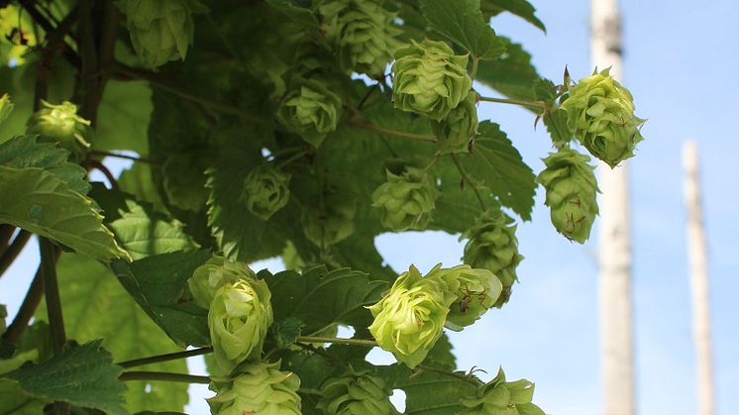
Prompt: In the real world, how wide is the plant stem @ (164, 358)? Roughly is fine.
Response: 3 millimeters

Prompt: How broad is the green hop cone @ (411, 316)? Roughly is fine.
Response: 31 millimeters

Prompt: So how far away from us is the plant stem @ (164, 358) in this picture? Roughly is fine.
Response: 644 millimeters

